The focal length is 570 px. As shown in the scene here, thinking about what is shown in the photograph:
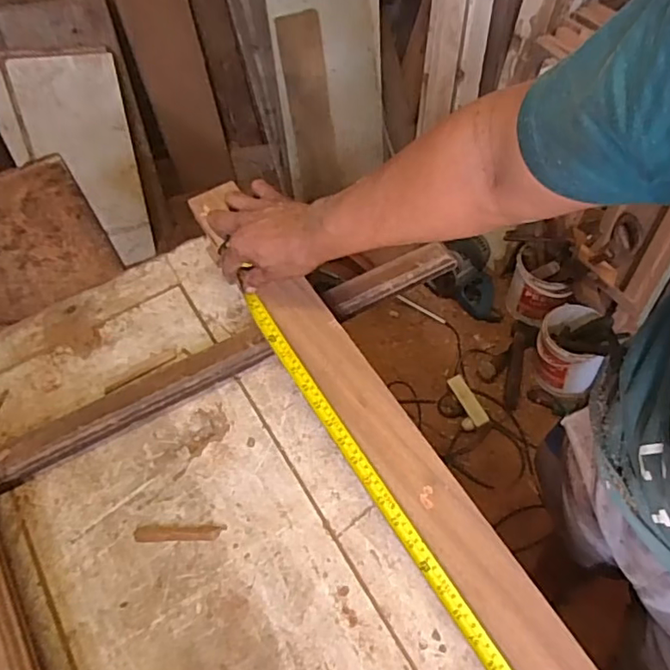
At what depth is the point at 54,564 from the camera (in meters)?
0.644

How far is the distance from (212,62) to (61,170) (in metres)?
0.976

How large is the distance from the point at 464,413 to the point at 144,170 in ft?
3.838

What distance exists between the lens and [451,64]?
1.651m

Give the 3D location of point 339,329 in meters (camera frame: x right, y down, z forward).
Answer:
(0.010, -0.005, 0.667)

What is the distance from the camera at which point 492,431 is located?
143.8 cm

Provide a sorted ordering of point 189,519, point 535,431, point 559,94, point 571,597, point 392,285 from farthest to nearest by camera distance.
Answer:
point 535,431
point 571,597
point 392,285
point 189,519
point 559,94

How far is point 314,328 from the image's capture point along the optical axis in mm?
674

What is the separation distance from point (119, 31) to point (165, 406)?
1319mm

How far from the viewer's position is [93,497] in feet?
2.225

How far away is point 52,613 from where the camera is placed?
62.0 centimetres

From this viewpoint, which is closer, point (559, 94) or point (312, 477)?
point (559, 94)

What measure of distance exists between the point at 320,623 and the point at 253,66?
154.4 centimetres

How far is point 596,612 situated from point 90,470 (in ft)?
3.561

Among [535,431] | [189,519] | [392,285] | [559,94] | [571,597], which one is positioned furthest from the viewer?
[535,431]

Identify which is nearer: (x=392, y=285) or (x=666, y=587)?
(x=666, y=587)

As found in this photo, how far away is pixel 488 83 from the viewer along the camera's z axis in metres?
1.733

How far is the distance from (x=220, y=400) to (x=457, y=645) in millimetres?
385

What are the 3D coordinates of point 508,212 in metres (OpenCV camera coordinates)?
(0.131, -0.090, 0.409)

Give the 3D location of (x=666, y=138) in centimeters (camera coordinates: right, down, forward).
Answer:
(15.0, -8.9, 23.7)

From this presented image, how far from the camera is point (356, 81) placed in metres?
1.798

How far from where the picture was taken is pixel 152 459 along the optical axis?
0.693m
